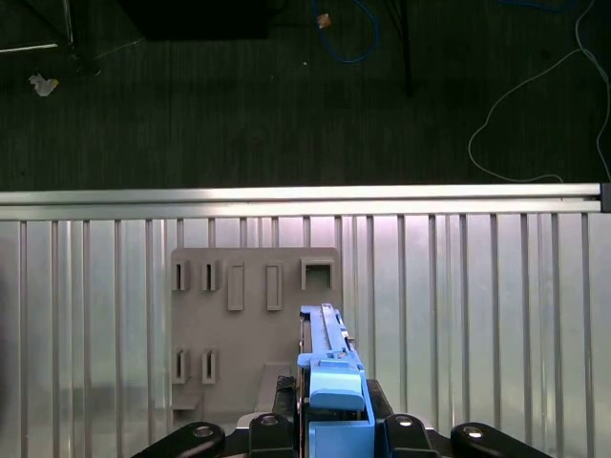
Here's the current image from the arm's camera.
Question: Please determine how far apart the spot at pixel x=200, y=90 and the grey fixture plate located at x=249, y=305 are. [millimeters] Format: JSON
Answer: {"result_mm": 1066}

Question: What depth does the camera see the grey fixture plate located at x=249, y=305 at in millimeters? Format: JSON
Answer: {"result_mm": 462}

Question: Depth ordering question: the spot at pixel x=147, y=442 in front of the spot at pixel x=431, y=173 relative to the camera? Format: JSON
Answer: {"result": true}

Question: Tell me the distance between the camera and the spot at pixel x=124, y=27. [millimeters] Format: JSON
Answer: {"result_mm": 1296}

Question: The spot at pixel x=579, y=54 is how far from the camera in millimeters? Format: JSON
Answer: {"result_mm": 1338}

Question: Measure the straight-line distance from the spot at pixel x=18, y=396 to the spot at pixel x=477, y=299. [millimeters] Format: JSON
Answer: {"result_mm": 592}

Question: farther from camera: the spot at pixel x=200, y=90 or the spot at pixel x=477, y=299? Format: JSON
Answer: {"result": "spot at pixel x=200, y=90"}

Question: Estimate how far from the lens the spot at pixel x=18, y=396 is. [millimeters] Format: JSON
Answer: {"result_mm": 468}

